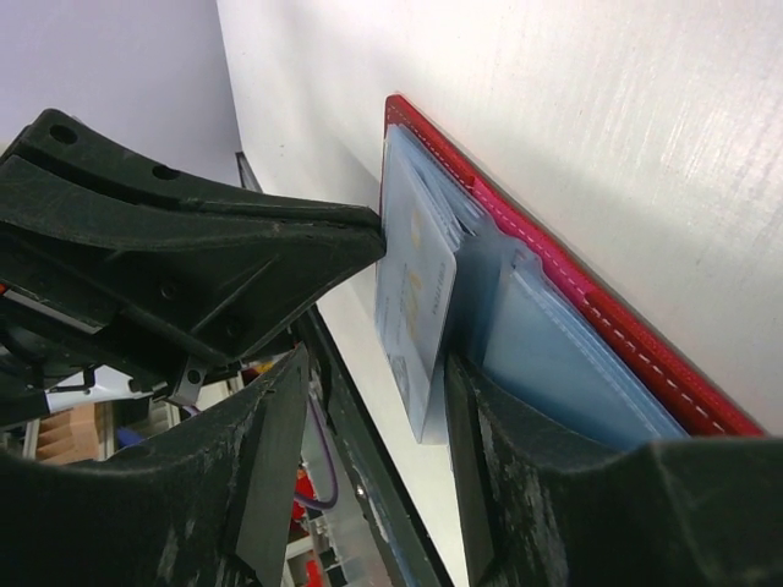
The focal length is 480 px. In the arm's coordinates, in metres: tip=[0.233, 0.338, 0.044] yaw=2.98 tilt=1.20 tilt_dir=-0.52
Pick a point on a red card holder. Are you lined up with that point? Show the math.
Red card holder: pixel (700, 406)
Spot straight below the gripper: (418, 348)
Error right in the picture ≈ 0.078 m
Error up in the picture ≈ 0.038 m, ignoring height (the point only appears below the landing spot because of the viewpoint)
Picture right, in the arm's axes = (cos(yaw), sin(yaw)) = (cos(2.98), sin(2.98)) = (-0.987, 0.161)
Picture up, in the arm's axes = (-sin(yaw), cos(yaw)) = (-0.161, -0.987)
Move = error right × picture right + error up × picture up = 0.078 × (-0.987, 0.161) + 0.038 × (-0.161, -0.987) = (-0.083, -0.025) m
Target = tip + move = (0.233, 0.338) + (-0.083, -0.025) = (0.150, 0.313) m
Length of the move = √((-0.083)² + (-0.025)²) = 0.087 m
Lined up (within 0.02 m)? 0.087 ≥ 0.02, so no
